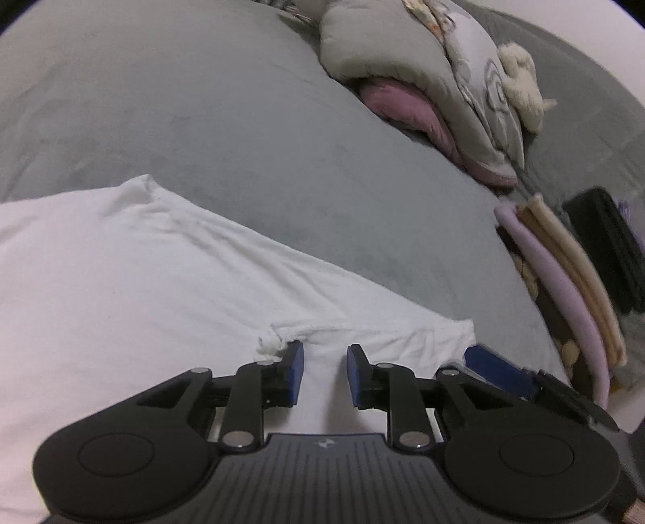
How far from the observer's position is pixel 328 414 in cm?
14.8

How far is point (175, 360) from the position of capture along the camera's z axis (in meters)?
0.121

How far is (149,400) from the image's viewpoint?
0.233 feet

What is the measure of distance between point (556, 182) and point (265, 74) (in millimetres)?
796

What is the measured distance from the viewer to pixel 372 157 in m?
0.364

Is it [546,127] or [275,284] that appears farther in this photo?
[546,127]

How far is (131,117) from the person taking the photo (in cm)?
18.3

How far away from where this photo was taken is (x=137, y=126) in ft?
0.599

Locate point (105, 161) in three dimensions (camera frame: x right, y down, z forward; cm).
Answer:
(-15.1, -8.2, 15.3)

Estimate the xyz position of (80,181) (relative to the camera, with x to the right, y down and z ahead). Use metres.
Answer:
(-0.156, -0.063, 0.136)

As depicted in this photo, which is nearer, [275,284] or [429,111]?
[275,284]

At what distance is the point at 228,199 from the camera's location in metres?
0.196

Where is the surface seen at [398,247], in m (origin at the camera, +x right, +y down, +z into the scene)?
(0.069, -0.031, 0.276)

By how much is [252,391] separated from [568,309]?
1.830ft

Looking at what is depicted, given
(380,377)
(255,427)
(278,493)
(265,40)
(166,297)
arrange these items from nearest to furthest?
(278,493), (255,427), (380,377), (166,297), (265,40)

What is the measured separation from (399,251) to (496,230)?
34.7 cm

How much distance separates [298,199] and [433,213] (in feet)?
0.698

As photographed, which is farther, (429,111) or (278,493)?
(429,111)

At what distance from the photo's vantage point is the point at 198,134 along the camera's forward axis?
0.215 meters

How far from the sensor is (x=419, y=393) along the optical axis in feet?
0.275

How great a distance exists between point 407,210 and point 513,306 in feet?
0.704

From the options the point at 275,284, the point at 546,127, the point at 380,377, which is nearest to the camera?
the point at 380,377

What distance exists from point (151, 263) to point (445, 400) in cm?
14.6
